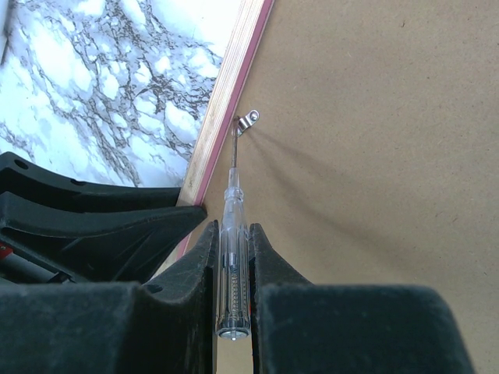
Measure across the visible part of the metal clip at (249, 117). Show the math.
Real size ≈ 1.7 cm
Opposite edges: (238, 128), (257, 111)
Size in pixels = √((257 − 238)² + (128 − 111)²) = 25 px
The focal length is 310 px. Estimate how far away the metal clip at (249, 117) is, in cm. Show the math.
Distance = focal length × real size ÷ size in pixels = 310 × 1.7 ÷ 25 = 21.1 cm
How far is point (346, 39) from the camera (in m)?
0.16
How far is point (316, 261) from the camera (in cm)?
19.2
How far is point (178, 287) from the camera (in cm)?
7.3
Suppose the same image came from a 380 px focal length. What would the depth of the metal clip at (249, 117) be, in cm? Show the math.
Distance = focal length × real size ÷ size in pixels = 380 × 1.7 ÷ 25 = 25.8 cm
